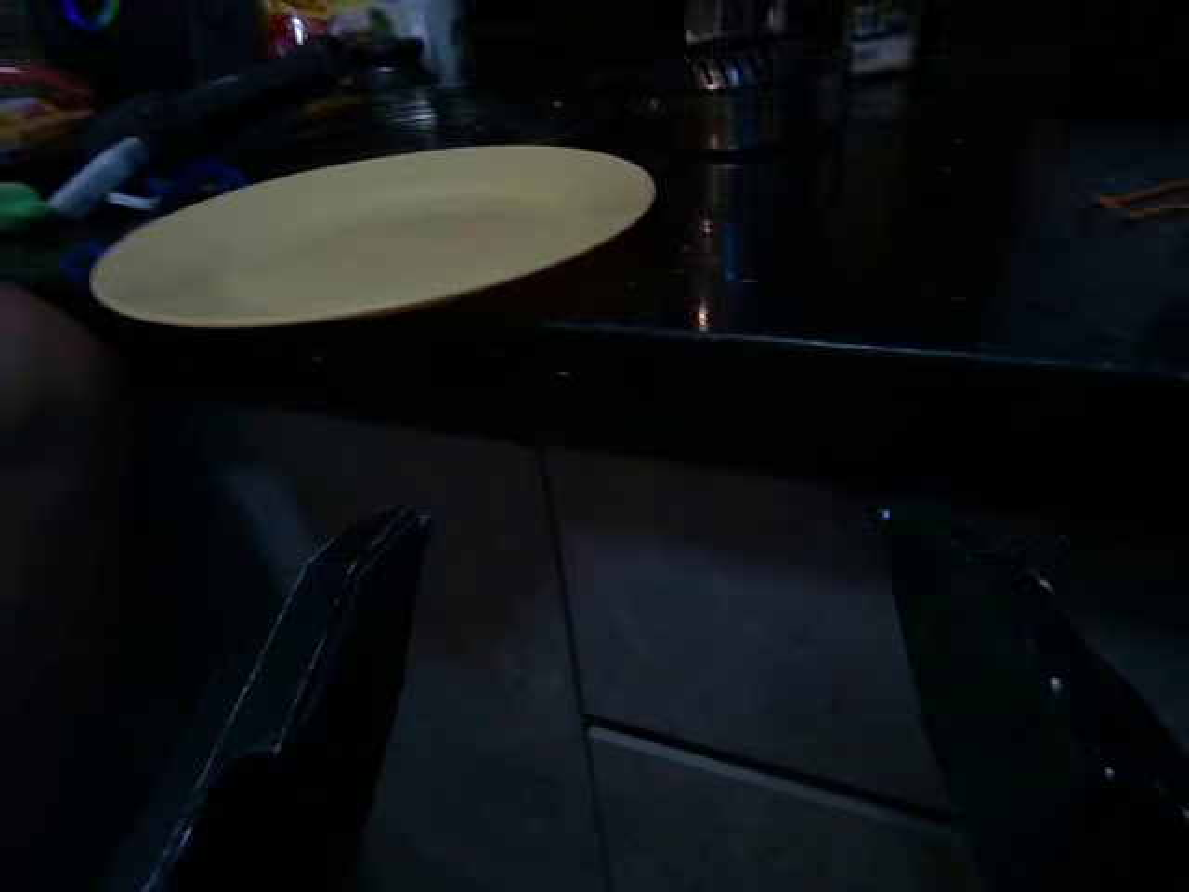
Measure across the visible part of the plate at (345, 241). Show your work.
True size ≈ 20.7 cm
Opposite edges: (91, 281), (652, 194)
Size in the image = √((652 - 91)² + (281 - 194)²) = 568 px
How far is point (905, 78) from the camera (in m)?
0.56
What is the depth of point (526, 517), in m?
0.32
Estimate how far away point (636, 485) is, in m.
0.29
